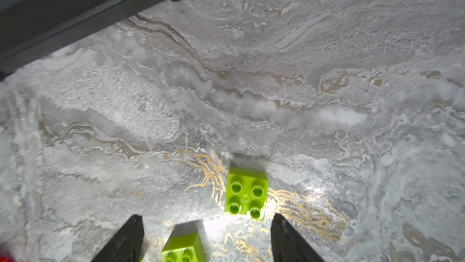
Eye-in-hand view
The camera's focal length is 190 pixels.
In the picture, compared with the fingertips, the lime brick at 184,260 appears lower.
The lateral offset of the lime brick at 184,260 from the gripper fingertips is 21 mm to the left.
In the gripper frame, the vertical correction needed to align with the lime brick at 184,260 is 88 mm down.
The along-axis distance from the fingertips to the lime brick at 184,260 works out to 33 mm.
